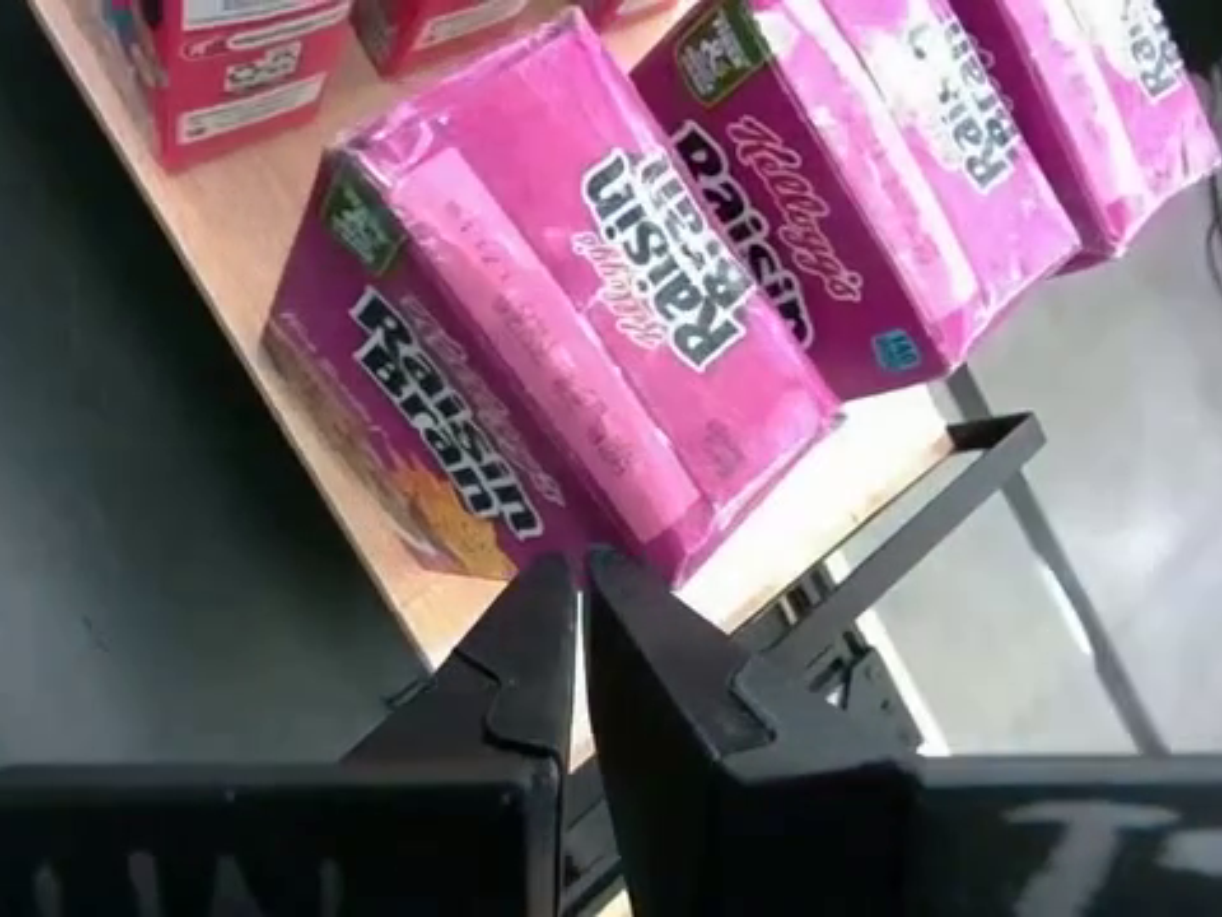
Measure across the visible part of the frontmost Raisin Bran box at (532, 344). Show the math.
Actual size ≈ 7.4 cm
Opposite edges: (385, 118), (684, 577)
Size in the image = sqrt((684 - 385)^2 + (577 - 118)^2) = 548 px
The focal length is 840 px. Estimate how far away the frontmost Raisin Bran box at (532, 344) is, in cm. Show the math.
Distance = focal length * actual size / size in the image = 840 * 7.4 / 548 = 11.3 cm
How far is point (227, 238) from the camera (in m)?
0.21
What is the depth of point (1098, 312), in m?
1.79
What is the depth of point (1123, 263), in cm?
184.1
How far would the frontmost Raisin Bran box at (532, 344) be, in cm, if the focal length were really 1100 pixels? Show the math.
Distance = focal length * actual size / size in the image = 1100 * 7.4 / 548 = 14.9 cm
